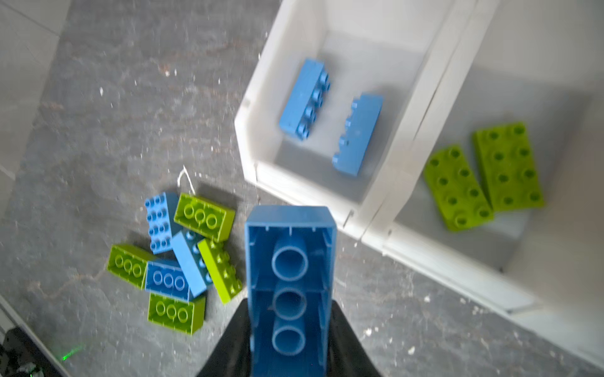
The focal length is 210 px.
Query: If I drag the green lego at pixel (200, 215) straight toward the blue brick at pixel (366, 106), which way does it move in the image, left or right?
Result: Right
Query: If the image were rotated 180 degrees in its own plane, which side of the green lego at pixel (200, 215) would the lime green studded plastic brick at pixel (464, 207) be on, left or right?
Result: Left
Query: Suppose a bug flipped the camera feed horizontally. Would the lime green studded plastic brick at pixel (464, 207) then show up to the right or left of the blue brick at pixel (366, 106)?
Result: Left
